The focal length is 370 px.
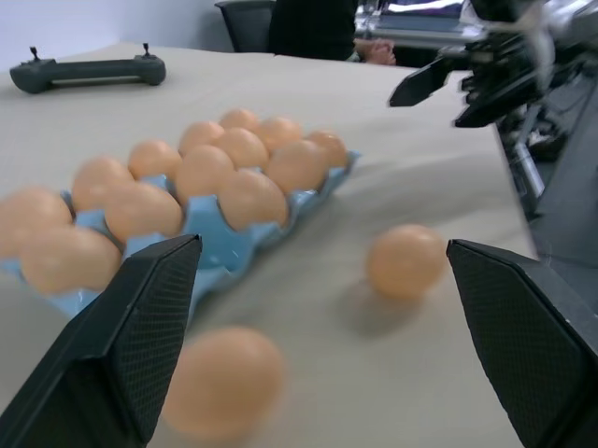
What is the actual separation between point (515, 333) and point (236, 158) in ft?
0.740

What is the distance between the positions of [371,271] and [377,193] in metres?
0.115

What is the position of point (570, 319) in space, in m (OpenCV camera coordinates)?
(0.045, 0.015, 0.060)

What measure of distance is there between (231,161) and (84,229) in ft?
0.343

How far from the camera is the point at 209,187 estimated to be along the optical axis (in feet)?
0.790

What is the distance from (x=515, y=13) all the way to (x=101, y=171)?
0.293 meters

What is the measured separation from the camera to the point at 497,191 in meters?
0.313

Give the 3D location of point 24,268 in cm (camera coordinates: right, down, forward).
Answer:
(-13.4, 2.1, 18.1)

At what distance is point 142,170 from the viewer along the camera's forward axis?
247 mm

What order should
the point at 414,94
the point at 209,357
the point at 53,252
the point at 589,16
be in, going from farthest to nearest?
the point at 414,94, the point at 589,16, the point at 53,252, the point at 209,357

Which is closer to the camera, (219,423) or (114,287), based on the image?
(114,287)

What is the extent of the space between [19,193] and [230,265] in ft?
0.418

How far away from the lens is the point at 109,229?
0.206 m

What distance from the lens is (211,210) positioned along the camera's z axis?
22.6 cm

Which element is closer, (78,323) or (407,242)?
(78,323)

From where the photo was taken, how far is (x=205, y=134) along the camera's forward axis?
28.1cm

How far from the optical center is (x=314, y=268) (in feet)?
0.755

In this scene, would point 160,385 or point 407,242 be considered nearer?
point 160,385

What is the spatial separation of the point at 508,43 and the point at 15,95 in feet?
2.128

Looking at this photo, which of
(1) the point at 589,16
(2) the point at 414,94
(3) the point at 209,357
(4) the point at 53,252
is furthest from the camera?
(2) the point at 414,94

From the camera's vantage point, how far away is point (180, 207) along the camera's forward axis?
23.6cm

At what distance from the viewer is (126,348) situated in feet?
0.197

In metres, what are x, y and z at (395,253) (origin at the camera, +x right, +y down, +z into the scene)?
(0.055, 0.015, 0.202)
